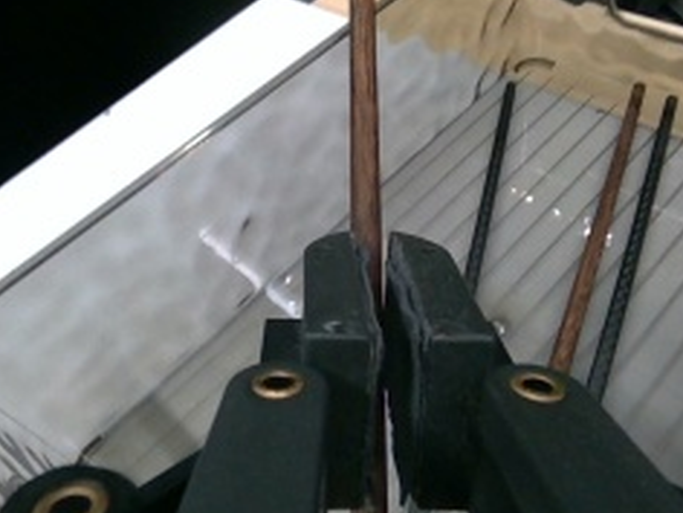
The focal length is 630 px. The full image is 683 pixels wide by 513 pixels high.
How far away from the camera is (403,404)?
8.1 cm

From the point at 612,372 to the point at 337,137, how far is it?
0.117m

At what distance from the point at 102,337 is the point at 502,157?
0.164 meters

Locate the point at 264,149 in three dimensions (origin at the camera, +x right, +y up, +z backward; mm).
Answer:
(-25, 34, -200)

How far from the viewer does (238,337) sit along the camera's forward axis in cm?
22.3

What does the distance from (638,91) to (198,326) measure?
196 millimetres

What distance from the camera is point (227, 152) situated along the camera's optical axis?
19.0 cm

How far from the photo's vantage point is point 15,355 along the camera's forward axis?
0.167 meters

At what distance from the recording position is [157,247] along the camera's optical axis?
0.187 metres

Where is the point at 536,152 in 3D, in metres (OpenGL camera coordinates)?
(0.077, 0.042, -0.254)

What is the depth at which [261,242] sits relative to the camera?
0.220 m

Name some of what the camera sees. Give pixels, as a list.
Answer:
- thin brown chopstick (360, 65)

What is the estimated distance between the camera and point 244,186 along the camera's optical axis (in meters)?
0.202

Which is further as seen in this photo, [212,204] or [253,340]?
[253,340]

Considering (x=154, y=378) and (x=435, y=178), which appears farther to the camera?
(x=435, y=178)

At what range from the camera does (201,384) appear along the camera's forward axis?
214 millimetres

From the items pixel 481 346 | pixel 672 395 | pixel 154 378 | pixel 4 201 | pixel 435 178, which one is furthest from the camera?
pixel 4 201

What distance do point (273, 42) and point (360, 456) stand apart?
29.2 centimetres
